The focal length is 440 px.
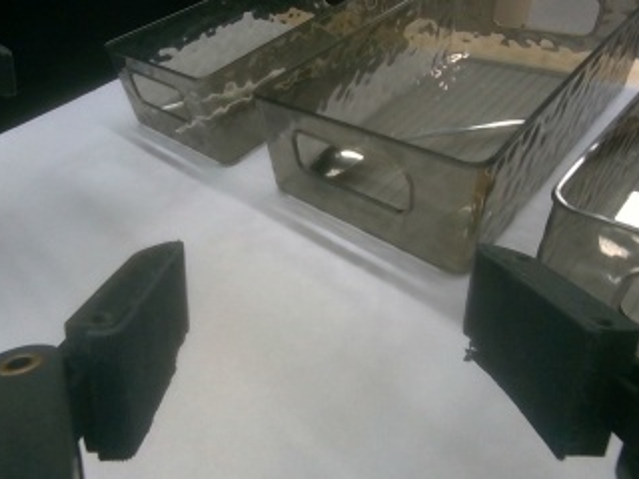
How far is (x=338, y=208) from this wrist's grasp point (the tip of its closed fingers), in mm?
171

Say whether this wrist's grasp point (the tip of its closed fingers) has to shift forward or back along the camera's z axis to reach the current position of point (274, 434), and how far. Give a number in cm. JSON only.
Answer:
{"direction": "forward", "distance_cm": 8.2}

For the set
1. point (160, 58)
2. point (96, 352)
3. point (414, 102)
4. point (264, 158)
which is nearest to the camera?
point (96, 352)

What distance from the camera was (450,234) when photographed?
0.748ft

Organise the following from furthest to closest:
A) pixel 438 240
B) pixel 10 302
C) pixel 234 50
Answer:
pixel 234 50 → pixel 10 302 → pixel 438 240

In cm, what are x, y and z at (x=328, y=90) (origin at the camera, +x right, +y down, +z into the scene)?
(0.6, -11.1, 32.4)

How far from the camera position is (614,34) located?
0.262m

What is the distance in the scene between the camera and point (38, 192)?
35.8 cm

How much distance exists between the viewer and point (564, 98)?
23.9 centimetres

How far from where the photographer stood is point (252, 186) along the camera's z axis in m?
0.329

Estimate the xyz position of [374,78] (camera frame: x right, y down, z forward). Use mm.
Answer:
(45, -132, 362)

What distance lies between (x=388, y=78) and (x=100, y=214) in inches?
10.32

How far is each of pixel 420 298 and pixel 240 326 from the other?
0.326 feet

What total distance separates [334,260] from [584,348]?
20.1cm

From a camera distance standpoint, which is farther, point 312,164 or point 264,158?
point 264,158

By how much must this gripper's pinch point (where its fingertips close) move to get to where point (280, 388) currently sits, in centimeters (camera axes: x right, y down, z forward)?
(-1.9, 6.6, 9.8)

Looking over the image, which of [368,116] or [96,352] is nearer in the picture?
[96,352]

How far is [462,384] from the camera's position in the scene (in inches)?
8.01

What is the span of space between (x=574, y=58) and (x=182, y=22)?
35.8 cm

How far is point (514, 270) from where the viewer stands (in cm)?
8.4

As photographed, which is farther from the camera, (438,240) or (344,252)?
(344,252)

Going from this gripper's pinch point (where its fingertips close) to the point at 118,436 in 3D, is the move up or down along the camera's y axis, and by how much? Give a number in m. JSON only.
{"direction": "down", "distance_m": 0.024}

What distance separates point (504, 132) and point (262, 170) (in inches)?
7.27

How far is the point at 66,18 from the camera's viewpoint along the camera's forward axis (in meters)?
0.950

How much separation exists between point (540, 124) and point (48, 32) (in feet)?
3.640

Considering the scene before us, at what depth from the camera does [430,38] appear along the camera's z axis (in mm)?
401

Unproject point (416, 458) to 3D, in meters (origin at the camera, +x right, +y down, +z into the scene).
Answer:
(0.040, 0.091, 0.183)
